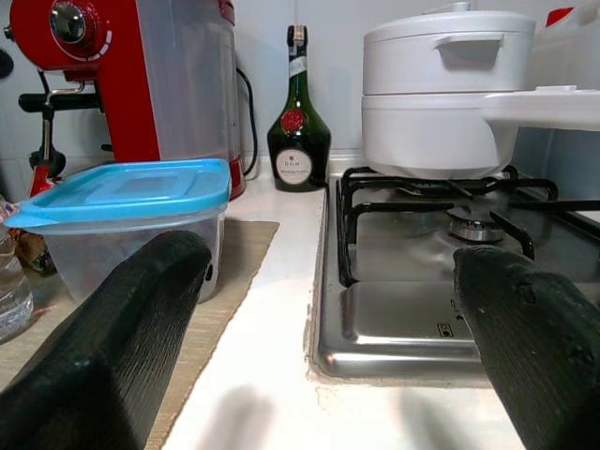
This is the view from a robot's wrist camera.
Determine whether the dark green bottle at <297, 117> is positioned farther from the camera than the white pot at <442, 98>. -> yes
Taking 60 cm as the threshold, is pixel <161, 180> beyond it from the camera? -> no
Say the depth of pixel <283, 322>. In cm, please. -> around 24.7 cm
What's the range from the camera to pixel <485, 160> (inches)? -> around 16.2 in
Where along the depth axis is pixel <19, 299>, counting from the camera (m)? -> around 0.243 m
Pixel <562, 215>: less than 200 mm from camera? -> no
